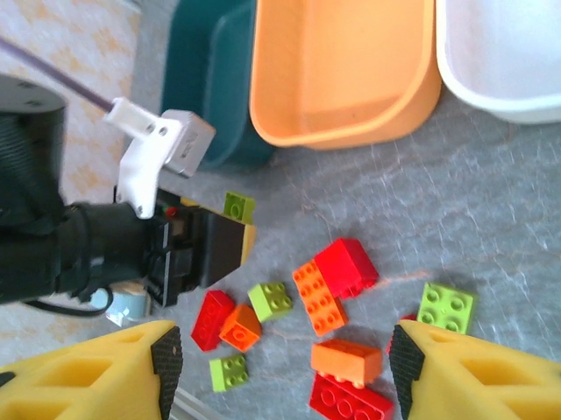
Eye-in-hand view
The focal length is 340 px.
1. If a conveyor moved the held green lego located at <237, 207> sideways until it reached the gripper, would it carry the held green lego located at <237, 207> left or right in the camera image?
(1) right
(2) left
(1)
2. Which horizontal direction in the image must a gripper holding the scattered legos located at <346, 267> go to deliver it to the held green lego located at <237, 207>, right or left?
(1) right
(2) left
(2)
